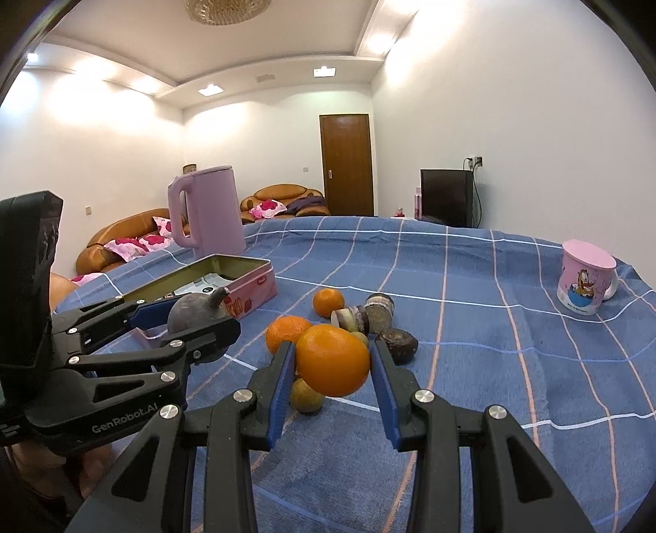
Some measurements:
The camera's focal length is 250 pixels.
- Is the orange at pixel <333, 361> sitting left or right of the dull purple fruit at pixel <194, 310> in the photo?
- Right
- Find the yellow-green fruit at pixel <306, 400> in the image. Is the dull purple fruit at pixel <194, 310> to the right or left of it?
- Left
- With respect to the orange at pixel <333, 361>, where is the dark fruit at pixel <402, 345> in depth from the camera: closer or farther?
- Farther
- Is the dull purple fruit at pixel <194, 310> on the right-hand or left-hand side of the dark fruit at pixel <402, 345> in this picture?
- Left
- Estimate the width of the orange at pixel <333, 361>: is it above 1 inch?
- Yes
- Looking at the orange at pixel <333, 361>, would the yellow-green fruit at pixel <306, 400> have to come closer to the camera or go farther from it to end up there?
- Closer
